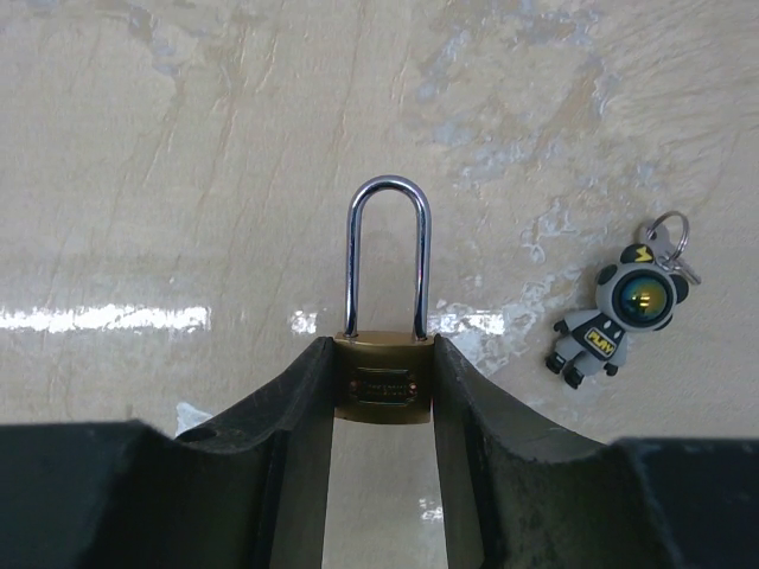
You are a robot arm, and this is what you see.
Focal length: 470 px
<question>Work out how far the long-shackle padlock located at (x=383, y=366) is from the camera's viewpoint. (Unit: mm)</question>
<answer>Looks like 138 mm.</answer>
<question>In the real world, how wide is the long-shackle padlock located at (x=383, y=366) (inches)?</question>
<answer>Around 1.0 in across.</answer>
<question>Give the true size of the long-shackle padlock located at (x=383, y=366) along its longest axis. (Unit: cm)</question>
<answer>That's around 7.7 cm.</answer>
